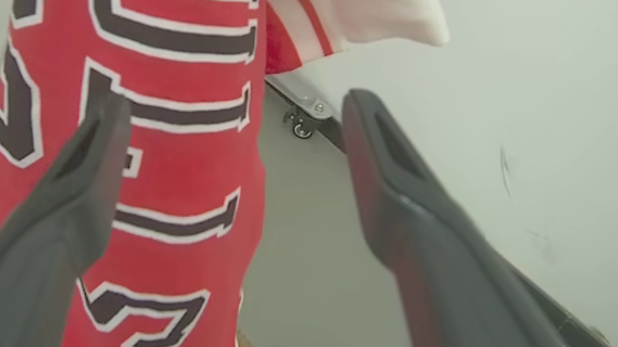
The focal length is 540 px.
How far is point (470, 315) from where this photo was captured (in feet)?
0.24

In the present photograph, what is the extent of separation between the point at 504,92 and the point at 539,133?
64 mm

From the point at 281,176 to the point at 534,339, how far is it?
899mm

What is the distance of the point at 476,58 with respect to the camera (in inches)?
29.25

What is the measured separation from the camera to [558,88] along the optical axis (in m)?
0.69

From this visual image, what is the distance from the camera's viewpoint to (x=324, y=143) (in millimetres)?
1061

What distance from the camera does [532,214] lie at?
0.77 metres

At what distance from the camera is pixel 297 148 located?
1.03m

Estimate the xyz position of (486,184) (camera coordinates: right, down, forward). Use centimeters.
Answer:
(23.8, 1.2, 80.1)

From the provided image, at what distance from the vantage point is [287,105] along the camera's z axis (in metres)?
1.03

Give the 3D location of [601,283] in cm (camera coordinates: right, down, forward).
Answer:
(34.8, 12.9, 74.4)

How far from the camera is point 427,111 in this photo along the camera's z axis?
2.694 ft

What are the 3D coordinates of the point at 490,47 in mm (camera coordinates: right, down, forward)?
(230, -164, 723)

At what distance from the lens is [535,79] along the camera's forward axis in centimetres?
70.2
